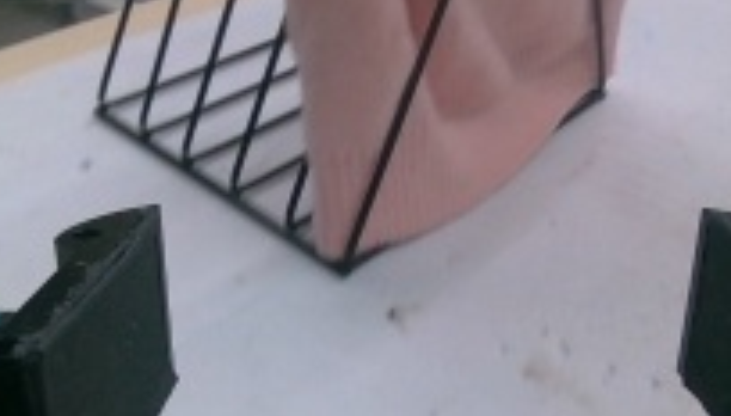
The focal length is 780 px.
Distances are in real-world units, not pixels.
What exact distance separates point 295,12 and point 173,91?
157 mm

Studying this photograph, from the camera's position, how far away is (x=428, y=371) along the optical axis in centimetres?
25.0

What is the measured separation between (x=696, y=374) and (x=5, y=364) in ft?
0.290

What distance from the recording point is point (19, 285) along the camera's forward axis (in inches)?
10.73

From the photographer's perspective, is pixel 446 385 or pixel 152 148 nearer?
pixel 446 385

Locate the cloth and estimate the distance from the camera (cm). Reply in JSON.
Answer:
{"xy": [460, 19], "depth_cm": 28.0}

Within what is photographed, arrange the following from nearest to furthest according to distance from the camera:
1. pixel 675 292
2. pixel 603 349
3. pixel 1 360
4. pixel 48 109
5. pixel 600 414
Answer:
pixel 1 360
pixel 600 414
pixel 603 349
pixel 675 292
pixel 48 109

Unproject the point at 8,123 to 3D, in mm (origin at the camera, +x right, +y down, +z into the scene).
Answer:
(-163, -38, 356)

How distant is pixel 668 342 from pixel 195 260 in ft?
0.559

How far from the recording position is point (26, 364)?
6.8 cm

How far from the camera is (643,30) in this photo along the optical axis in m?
0.469

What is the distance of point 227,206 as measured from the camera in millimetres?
315

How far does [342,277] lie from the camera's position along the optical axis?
0.930ft

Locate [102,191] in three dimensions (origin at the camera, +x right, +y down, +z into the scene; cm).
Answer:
(-10.8, -0.6, 31.9)

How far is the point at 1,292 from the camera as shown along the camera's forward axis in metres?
0.269

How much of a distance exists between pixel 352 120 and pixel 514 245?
0.086 m

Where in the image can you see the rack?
(209,91)

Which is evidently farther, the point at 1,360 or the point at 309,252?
the point at 309,252

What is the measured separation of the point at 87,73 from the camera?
397mm
